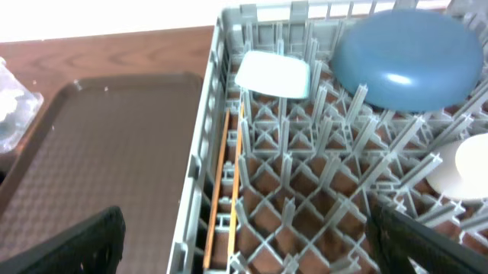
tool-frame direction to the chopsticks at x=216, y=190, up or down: down
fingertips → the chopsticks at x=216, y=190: 256 millimetres
